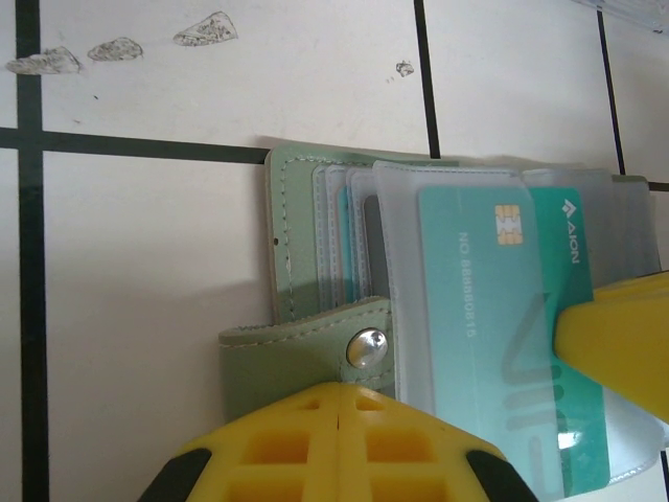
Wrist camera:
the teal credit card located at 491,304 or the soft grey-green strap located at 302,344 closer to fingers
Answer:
the soft grey-green strap
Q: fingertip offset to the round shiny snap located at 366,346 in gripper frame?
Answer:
right: 0.6 cm, up: 1.3 cm, forward: 0.4 cm
